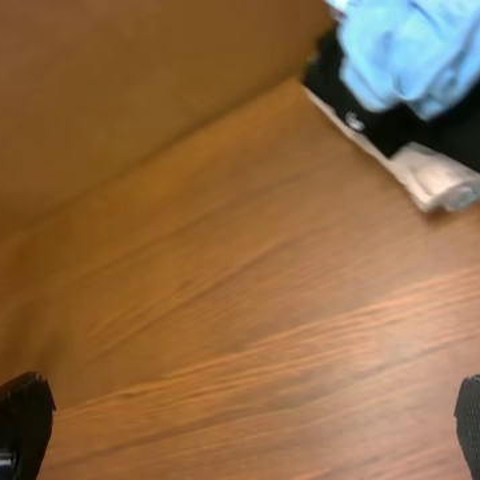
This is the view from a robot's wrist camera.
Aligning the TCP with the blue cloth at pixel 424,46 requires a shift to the right.
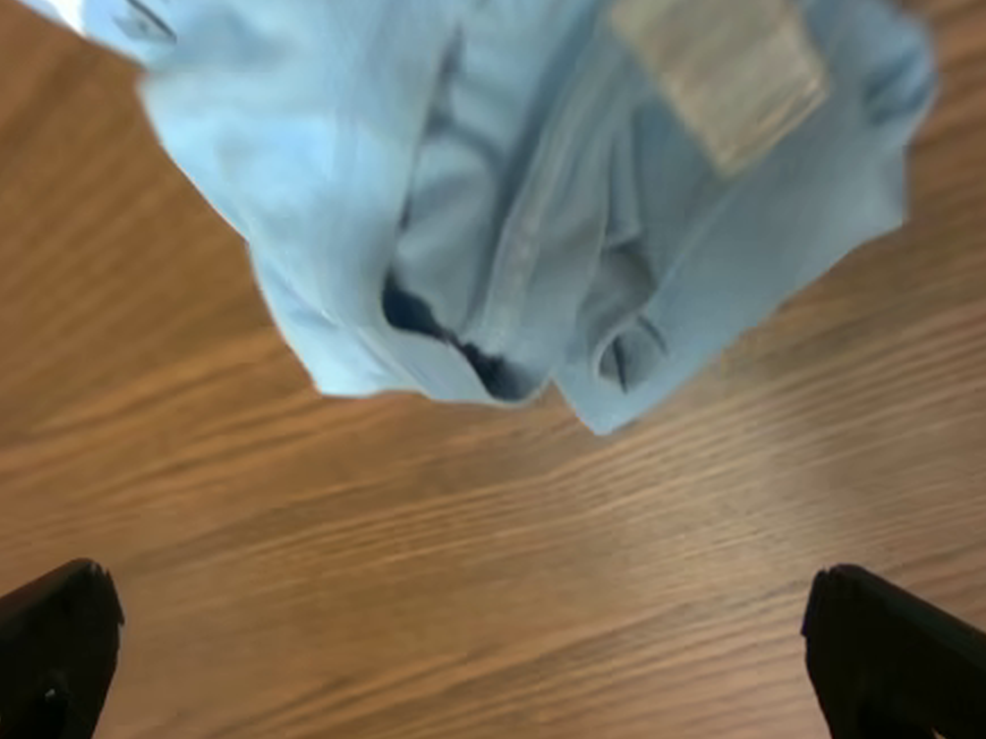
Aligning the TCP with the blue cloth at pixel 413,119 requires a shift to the left.
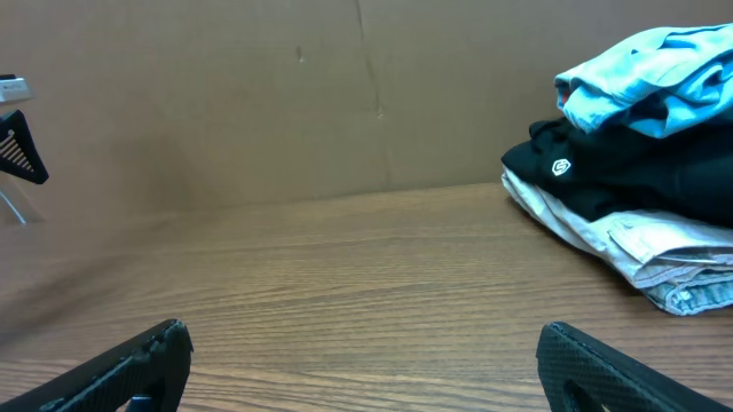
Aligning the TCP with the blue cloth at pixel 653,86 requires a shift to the right.
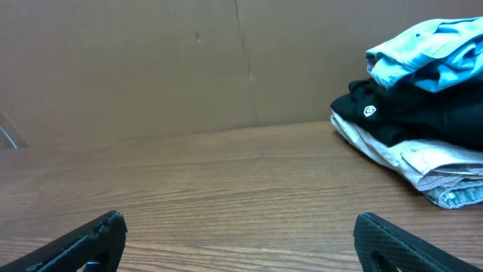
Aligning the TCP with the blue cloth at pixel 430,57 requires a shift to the right.
